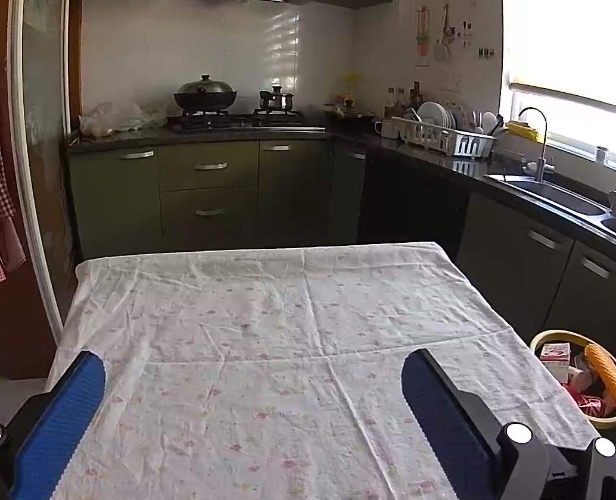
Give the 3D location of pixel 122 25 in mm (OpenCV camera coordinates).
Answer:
(-951, -1244, 1528)

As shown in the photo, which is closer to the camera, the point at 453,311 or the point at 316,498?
the point at 316,498

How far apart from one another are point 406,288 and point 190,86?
4.923 ft

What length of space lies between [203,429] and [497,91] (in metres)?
1.761

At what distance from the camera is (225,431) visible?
292 millimetres

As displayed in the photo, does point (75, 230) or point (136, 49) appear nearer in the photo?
point (75, 230)

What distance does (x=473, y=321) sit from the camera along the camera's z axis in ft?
1.606

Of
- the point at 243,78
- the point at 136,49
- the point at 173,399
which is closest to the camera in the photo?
the point at 173,399

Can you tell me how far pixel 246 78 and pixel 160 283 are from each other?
5.915 feet

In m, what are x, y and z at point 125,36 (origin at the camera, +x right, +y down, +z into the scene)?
(-0.939, -1.184, 1.561)

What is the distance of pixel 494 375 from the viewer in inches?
15.16

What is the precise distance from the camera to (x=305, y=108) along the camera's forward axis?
2.159 m

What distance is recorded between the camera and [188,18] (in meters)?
1.672

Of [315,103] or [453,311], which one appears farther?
[315,103]

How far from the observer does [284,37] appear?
1.953 metres

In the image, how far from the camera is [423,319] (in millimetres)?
485

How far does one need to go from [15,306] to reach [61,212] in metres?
0.468

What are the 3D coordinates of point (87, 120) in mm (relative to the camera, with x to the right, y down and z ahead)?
(-1034, -640, 1453)

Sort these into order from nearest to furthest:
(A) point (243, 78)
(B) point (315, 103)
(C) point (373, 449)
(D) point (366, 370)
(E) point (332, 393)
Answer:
(C) point (373, 449)
(E) point (332, 393)
(D) point (366, 370)
(A) point (243, 78)
(B) point (315, 103)

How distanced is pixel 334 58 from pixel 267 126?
0.864 metres

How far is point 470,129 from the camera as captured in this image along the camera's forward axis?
1.532 meters

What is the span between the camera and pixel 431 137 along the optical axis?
1518 millimetres

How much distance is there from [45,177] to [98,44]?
1019 millimetres
